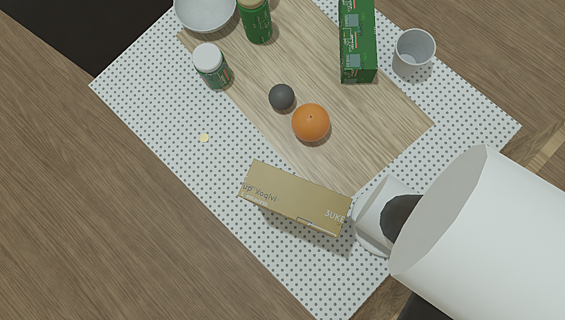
Which is nearer to us in this shot, the ball @ (281,97) or the point at (422,318)? Use a full sentence.
=> Comparing the ball @ (281,97) with the point at (422,318), the nearer to the camera is the point at (422,318).
Distance of the box @ (357,41) from the lens? Roughly is fine. Use a full sentence.
=> From where the picture was taken, the box @ (357,41) is about 76 cm away.
For the log: distance between the ball @ (281,97) and the jar @ (211,65)? Roughly is fine. Use a full sentence.
=> The ball @ (281,97) and the jar @ (211,65) are 15 cm apart.
Distance of the cup @ (412,51) relative to the point at (444,156)? Roughly is fine. Use a full sentence.
=> In the real scene, the point at (444,156) and the cup @ (412,51) are separated by 24 cm, point to point.
From this vantage point, how far off is the cup @ (412,51)? Roughly is fine. Use a full sentence.
=> Measured from the camera, the cup @ (412,51) is 81 cm away.
delta depth the point at (347,43) vs the point at (512,181)? Roughly is fine. Use a full sentence.
=> The front-to-back separation from the point at (512,181) back to the point at (347,43) is 55 cm.
Estimate the true distance between the point at (347,43) and the box @ (357,41). Roughly is fine. Use a full sentence.
=> The estimated distance from the box @ (357,41) to the point at (347,43) is 2 cm.
